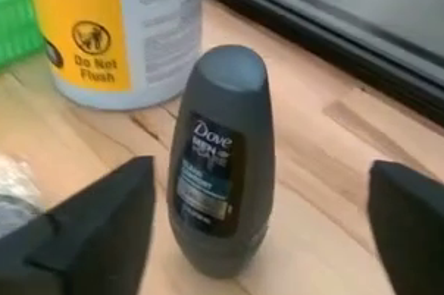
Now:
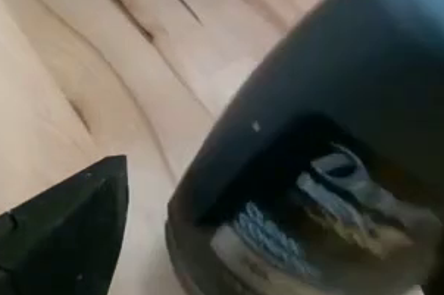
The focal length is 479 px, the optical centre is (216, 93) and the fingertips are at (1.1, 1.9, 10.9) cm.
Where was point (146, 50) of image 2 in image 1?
[154, 144]
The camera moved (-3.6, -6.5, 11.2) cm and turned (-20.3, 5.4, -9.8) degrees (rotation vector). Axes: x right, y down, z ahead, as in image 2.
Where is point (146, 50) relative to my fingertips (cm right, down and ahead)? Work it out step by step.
In image 1: (154, 144)
Lens distortion: small
Corrected for the turn = (154, 144) rotated by (20.3, -5.4, 9.8) degrees = (111, -44)
Shift in y = -44 − 50 = -94 px
Pixels from centre = -44 − 93 = -137 px
Depth = (focal length × move down − pixels from centre × move ahead) ÷ shift = (479 × (-6.5) − (-137) × 11.2) ÷ (-94) = (-3113.5 − (-1534.4)) ÷ (-94) = -1579.1 ÷ (-94) = 16.8 cm
Right of the camera = (x − centre x) × depth ÷ focal length = (146 − 216) × 16.8 ÷ 479 = -2.5 cm
Down from the camera = (y − centre y) × depth ÷ focal length = (50 − 93) × 16.8 ÷ 479 = -1.5 cm
Offset = (right, down, depth) − fingertips = (-2.5, -1.5, 16.8) − (1.1, 1.9, 10.9) = (-3.6, -3.4, 5.9) cm
If I closed now, would that point be between the fingertips? no
